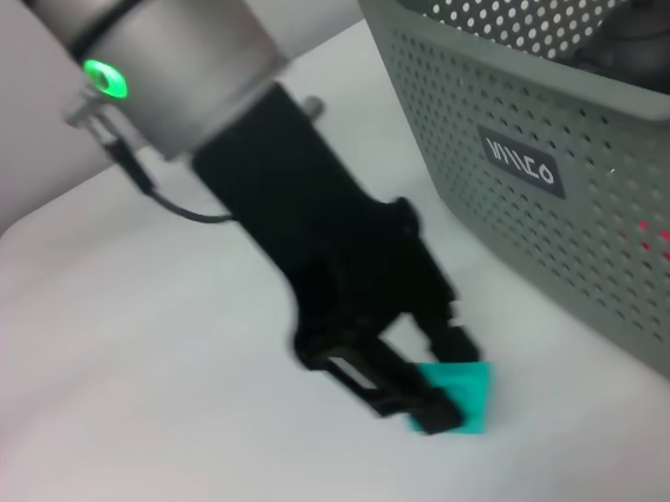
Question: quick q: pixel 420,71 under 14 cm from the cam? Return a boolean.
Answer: false

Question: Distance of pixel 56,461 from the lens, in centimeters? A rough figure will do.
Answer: 44 cm.

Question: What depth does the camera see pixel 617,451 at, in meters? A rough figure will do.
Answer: 0.30 m from the camera.

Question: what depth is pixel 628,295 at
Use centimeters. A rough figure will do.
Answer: That's 29 cm.

